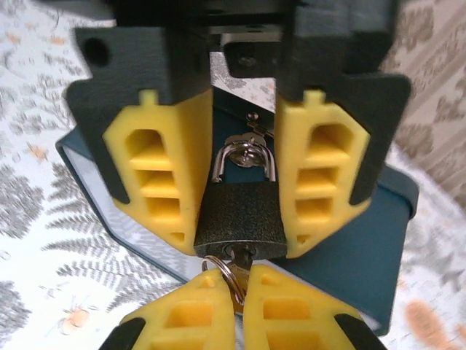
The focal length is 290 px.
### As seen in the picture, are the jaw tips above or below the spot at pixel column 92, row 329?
Above.

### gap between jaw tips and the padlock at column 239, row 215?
2.2 cm.

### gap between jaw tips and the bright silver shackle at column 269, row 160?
5.5 cm.

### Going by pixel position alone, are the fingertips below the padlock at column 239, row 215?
Yes.

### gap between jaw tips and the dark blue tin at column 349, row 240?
5.1 cm.

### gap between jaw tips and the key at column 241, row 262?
0.7 cm.

